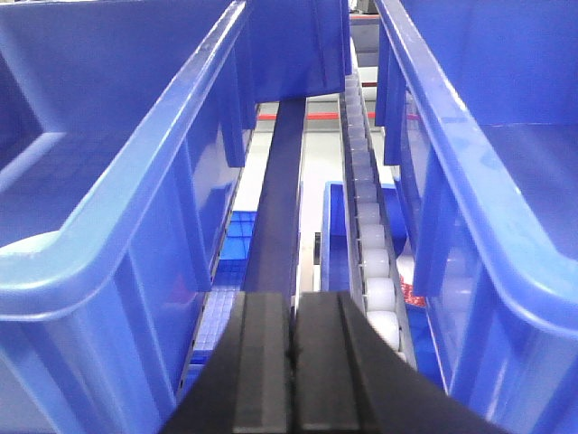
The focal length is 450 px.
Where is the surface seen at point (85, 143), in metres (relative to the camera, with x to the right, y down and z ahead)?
(-0.267, -0.077, 0.595)

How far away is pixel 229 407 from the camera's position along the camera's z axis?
72 millimetres

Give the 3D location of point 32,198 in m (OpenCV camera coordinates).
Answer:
(-0.281, -0.004, 0.496)

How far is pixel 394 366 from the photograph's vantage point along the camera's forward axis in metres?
0.079

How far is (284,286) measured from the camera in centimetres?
34.5

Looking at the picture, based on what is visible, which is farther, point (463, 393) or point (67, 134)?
point (67, 134)

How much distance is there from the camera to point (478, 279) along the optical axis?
0.628ft

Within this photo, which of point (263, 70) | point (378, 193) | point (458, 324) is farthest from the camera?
point (263, 70)

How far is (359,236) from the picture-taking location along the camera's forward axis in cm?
42.9

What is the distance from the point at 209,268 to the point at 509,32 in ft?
1.366

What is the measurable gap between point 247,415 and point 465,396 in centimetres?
19.2

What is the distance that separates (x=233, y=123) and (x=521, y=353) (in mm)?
335

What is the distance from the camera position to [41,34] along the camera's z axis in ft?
1.752

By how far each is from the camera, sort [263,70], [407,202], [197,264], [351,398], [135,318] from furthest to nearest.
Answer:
[263,70]
[407,202]
[197,264]
[135,318]
[351,398]

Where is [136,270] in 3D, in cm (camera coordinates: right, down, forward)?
(-7.0, 3.2, 20.7)

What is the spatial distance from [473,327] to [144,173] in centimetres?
16.3

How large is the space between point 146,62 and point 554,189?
474mm

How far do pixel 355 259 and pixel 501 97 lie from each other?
29.2 centimetres

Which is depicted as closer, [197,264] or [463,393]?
[463,393]

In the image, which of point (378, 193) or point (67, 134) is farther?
point (67, 134)

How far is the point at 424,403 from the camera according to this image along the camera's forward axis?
6.8cm

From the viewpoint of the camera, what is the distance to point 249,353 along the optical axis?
87 millimetres

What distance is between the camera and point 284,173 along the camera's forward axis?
482 millimetres
